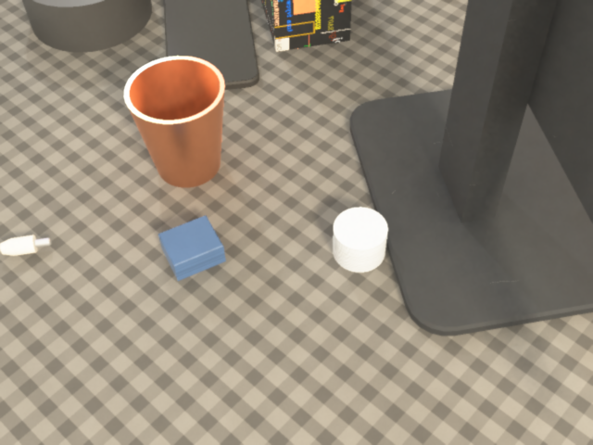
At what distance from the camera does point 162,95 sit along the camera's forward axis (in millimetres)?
571

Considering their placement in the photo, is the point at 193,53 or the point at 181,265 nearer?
the point at 181,265

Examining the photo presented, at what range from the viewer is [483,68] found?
0.452 metres

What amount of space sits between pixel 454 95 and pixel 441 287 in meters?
0.129

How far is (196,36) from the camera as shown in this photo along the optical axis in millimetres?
680

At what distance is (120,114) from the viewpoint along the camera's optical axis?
0.632 m

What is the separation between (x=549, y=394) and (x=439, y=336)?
75 millimetres

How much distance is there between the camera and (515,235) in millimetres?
532

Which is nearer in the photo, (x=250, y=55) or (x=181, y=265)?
(x=181, y=265)

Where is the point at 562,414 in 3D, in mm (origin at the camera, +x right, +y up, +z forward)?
(160, -115, 460)

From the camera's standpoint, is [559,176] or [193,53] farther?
[193,53]

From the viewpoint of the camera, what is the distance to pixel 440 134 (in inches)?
23.42

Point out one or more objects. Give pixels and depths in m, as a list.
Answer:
- block (192,247): 0.520 m
- plug (23,245): 0.535 m

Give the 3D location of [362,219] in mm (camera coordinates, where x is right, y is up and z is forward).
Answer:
(45, 2, 524)

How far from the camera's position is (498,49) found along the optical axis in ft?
1.392

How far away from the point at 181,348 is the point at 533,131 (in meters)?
0.316

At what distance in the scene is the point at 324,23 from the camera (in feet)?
2.177

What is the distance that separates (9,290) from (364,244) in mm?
244
